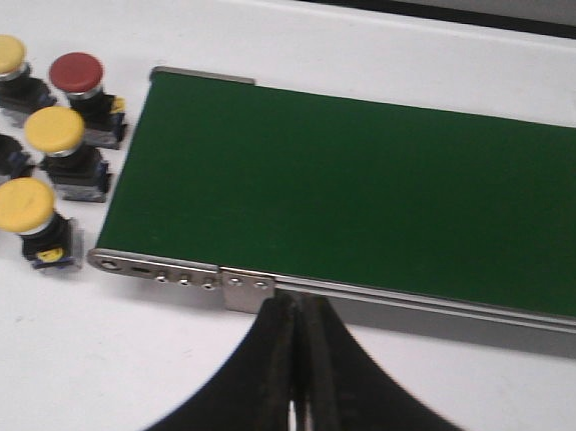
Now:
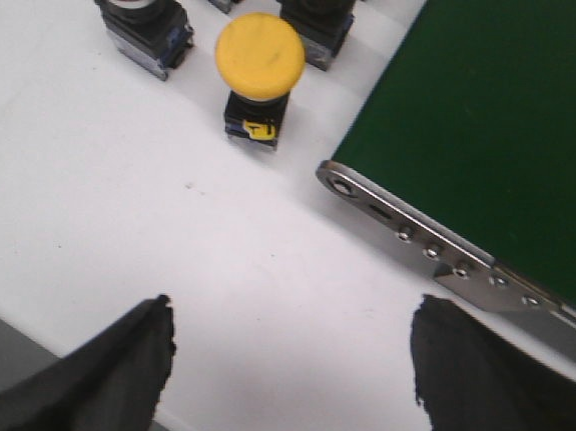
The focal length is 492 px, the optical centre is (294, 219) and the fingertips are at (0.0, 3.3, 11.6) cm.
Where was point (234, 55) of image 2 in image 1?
[2, 210]
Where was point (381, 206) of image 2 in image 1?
[137, 265]
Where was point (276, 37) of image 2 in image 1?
[28, 189]
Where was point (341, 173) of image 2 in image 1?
[101, 254]
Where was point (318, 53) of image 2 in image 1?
[91, 193]
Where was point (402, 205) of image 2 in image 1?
[145, 257]
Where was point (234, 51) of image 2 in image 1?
[1, 208]
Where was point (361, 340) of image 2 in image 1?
[188, 375]
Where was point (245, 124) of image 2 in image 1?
[39, 254]
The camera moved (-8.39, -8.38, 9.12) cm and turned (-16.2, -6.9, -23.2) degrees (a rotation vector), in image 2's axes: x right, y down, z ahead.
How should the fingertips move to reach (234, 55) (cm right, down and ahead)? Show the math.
Same point in image 1: (2, 210)
Lens distortion: small
With the camera's turn undone = (2, 210) rotated by (16.2, 6.9, 23.2) degrees = (112, -33)
Shift in x = 112 - 234 = -122 px
Pixels from centre = 112 - 294 = -182 px
Depth = (focal length * move right - pixels from centre * move ahead) / shift = (492 * (-8.39) - (-182) * 9.12) / (-122) = (-4127.88 - (-1659.84)) / (-122) = -2468.04 / (-122) = 20.2 cm
Right of the camera = (x - centre x) * depth / focal length = (234 - 294) * 20.2 / 492 = -2.5 cm
Down from the camera = (y - centre y) * depth / focal length = (55 - 219) * 20.2 / 492 = -6.7 cm
Offset = (right, down, depth) - fingertips = (-2.5, -6.7, 20.2) - (0.0, 3.3, 11.6) = (-2.5, -10.0, 8.6) cm
Would closing now pinch that exact spot? no
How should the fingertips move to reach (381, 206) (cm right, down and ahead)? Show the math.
Same point in image 1: (137, 265)
Lens distortion: small
With the camera's turn undone = (137, 265) rotated by (16.2, 6.9, 23.2) degrees = (218, 75)
Shift in x = 218 - 381 = -163 px
Pixels from centre = 218 - 294 = -76 px
Depth = (focal length * move right - pixels from centre * move ahead) / shift = (492 * (-8.39) - (-76) * 9.12) / (-163) = (-4127.88 - (-693.12)) / (-163) = -3434.76 / (-163) = 21.1 cm
Right of the camera = (x - centre x) * depth / focal length = (381 - 294) * 21.1 / 492 = 3.7 cm
Down from the camera = (y - centre y) * depth / focal length = (206 - 219) * 21.1 / 492 = -0.6 cm
Offset = (right, down, depth) - fingertips = (3.7, -0.6, 21.1) - (0.0, 3.3, 11.6) = (3.7, -3.9, 9.5) cm
Would closing now pinch that exact spot? no
